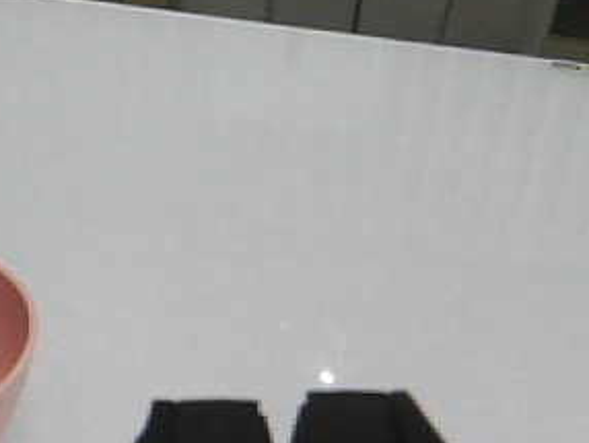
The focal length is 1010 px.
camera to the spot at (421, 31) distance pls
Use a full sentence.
In camera coordinates, the spot at (421, 31) has a depth of 130.8 centimeters.

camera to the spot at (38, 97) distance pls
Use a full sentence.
In camera coordinates, the spot at (38, 97) has a depth of 68.4 centimeters.

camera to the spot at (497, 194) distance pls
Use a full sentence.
In camera coordinates, the spot at (497, 194) has a depth of 63.1 centimeters.

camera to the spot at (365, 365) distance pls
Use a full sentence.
In camera coordinates, the spot at (365, 365) has a depth of 45.2 centimeters.

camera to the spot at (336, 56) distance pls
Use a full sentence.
In camera coordinates, the spot at (336, 56) has a depth of 84.2 centimeters.

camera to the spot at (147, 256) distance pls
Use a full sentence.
In camera coordinates, the spot at (147, 256) has a depth of 51.1 centimeters.

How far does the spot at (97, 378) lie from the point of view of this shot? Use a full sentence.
The photo places the spot at (97, 378) at a depth of 41.8 centimeters.

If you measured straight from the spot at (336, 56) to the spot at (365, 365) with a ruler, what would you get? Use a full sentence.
Going straight from the spot at (336, 56) to the spot at (365, 365) covers 43.9 centimeters.

